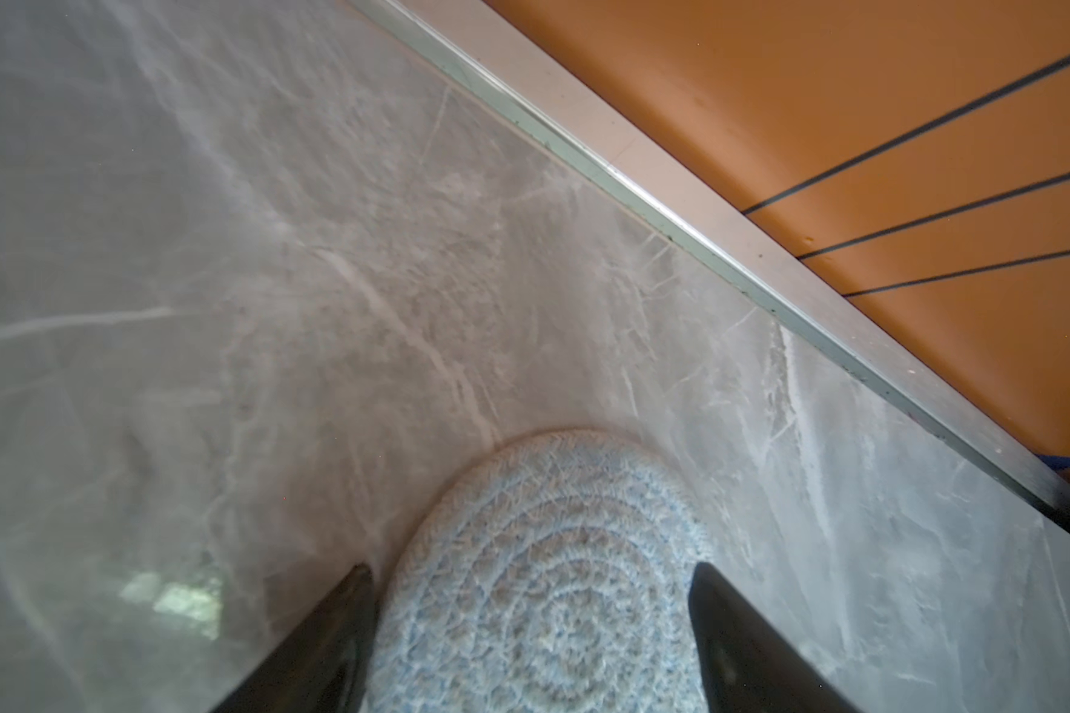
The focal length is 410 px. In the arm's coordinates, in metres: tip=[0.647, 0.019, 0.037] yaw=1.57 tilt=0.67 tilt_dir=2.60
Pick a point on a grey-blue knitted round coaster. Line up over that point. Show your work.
Grey-blue knitted round coaster: at (534, 624)
Where the gripper would land: (509, 566)
Gap right in the image ≈ 0.006 m
Gap up in the image ≈ -0.014 m
Image right, in the arm's axes = (cos(yaw), sin(yaw)) = (cos(1.57), sin(1.57)) = (0.001, 1.000)
Image up, in the arm's axes = (-sin(yaw), cos(yaw)) = (-1.000, 0.001)
Move = gap right × image right + gap up × image up = 0.006 × (0.001, 1.000) + (-0.014) × (-1.000, 0.001) = (0.014, 0.006) m
Goal = tip + move = (0.647, 0.019) + (0.014, 0.006) = (0.661, 0.025) m
Distance to move = √(0.014² + 0.006²) = 0.015 m
Already lined up (within 0.02 m)? 0.015 < 0.02, so yes
